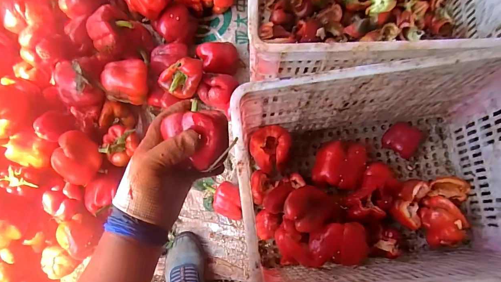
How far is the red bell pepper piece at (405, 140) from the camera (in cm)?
73.1
